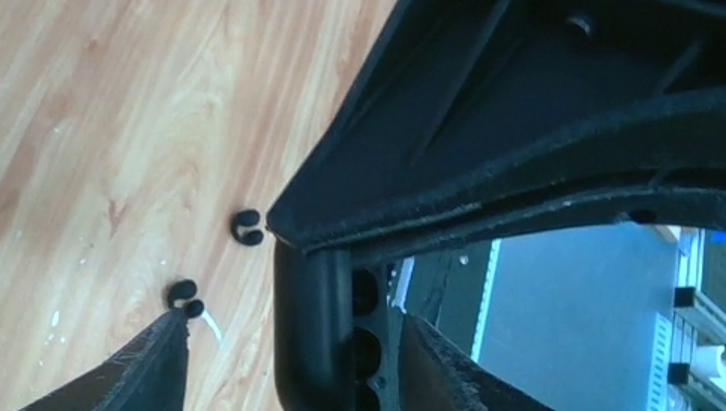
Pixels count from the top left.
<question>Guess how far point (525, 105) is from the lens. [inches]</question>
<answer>5.8 in</answer>
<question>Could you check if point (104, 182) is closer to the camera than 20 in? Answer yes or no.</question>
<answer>Yes</answer>
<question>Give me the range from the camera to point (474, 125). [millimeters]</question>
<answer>149 mm</answer>
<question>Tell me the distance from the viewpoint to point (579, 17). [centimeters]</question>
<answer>14.4 cm</answer>
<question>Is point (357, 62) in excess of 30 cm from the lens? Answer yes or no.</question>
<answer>Yes</answer>
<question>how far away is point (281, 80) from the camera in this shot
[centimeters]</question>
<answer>51.7 cm</answer>
